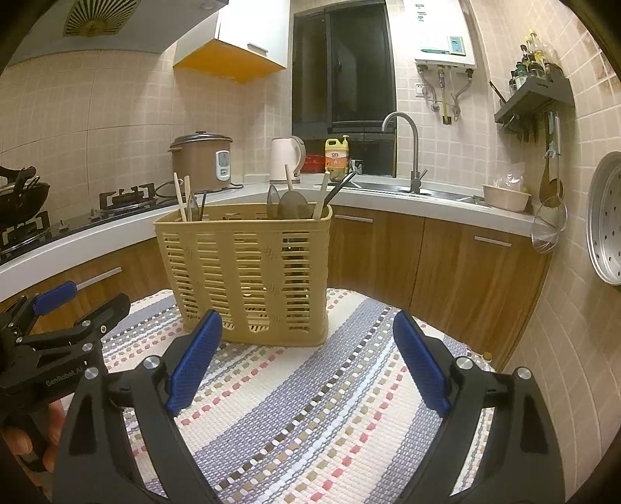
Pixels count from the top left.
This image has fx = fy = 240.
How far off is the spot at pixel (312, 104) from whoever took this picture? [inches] 56.2in.
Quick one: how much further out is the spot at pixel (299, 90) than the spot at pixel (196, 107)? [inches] 16.5in.
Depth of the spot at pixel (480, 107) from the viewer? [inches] 33.6in.
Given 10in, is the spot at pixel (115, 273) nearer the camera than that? No.
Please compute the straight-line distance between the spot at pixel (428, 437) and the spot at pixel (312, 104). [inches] 68.9in.
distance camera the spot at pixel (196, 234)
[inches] 8.3in.
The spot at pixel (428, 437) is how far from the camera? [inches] 5.4in.
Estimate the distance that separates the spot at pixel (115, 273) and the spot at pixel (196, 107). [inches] 41.6in.
